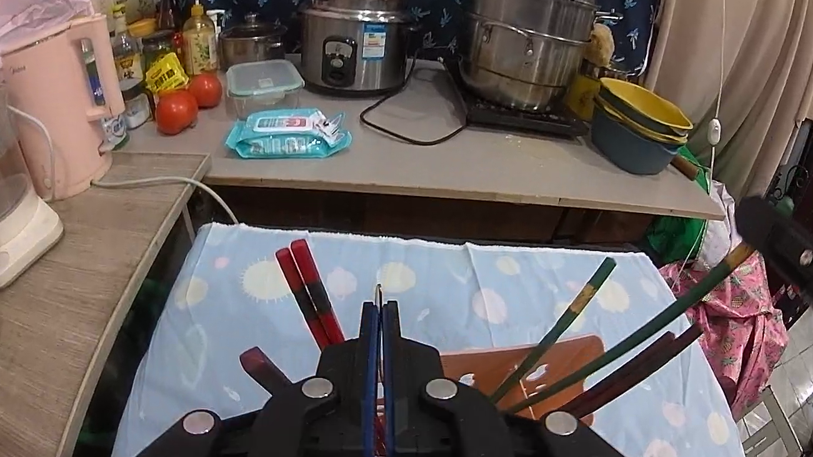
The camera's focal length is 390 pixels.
Q: How far does the steel steamer pot at 530,29 lie from the point of view of this shot?
1) 61.8 cm 2) 90.8 cm
A: 1
Q: What depth would a depth sensor at the camera report for the rice cooker at 358,35?
1) 70.5 cm 2) 121.4 cm
A: 1
Q: What's the 3D distance the rice cooker at 358,35 to the green chopstick at 572,313?
1) 66.6 cm 2) 30.4 cm
A: 1
Q: From where the camera stands, is the green chopstick at 572,313 or the pink perforated utensil holder at 559,360 closer?
1) the green chopstick 2) the pink perforated utensil holder
A: 1
Q: For this photo, is the pink kettle at 66,106 or the wipes pack at 286,132 closer to the camera?
1) the pink kettle 2) the wipes pack
A: 1
